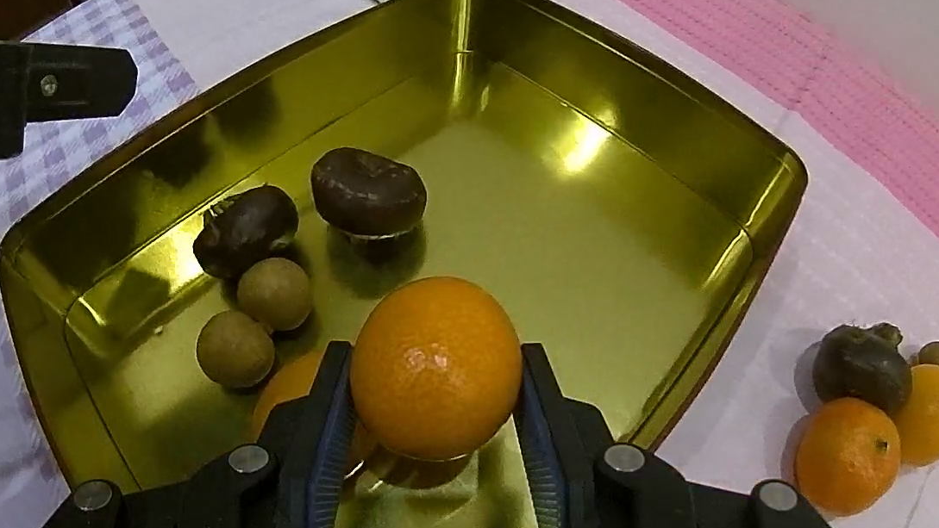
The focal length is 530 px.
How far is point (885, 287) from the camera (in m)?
0.183
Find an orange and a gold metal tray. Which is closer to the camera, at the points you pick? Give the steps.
Orange: pixel (435, 359), depth: about 9.8 cm
Gold metal tray: pixel (616, 203), depth: about 20.7 cm
Comparison: 9.8 < 20.7
Closer to the camera: orange
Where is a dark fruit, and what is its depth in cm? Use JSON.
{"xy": [860, 363], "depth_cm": 13.2}
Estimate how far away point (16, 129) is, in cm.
6.7
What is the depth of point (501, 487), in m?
0.144
